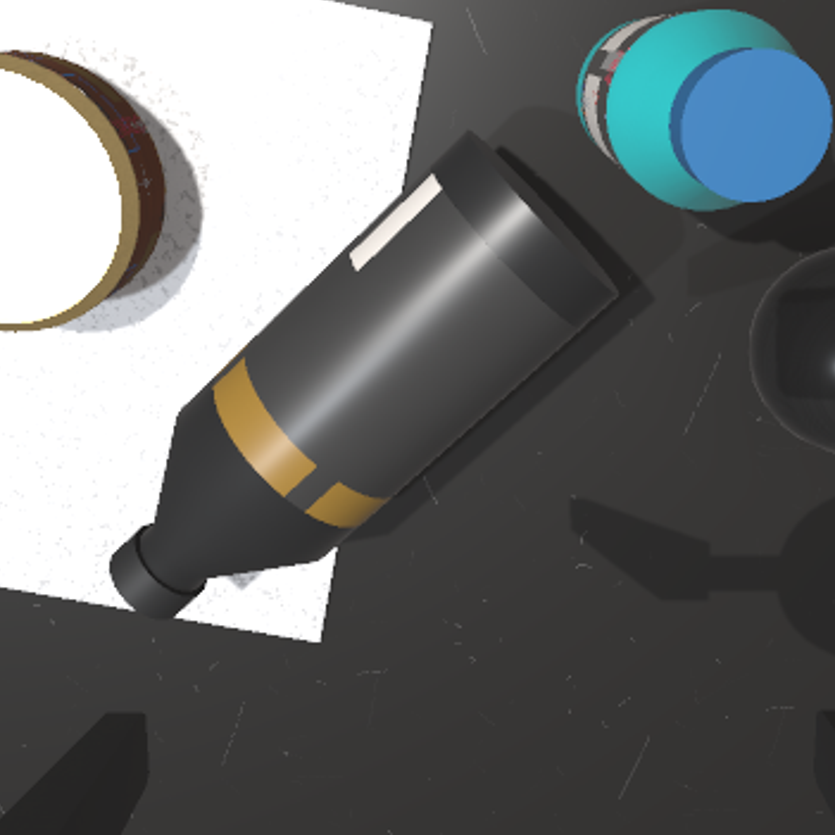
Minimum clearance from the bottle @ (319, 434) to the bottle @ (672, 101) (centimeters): 2.5 cm
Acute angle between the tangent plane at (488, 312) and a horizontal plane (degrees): 8 degrees
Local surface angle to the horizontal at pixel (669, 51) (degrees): 68 degrees
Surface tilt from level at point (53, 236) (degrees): 0 degrees
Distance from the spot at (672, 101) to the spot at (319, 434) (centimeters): 13.6 cm
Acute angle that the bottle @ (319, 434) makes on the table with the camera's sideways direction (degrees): 45 degrees
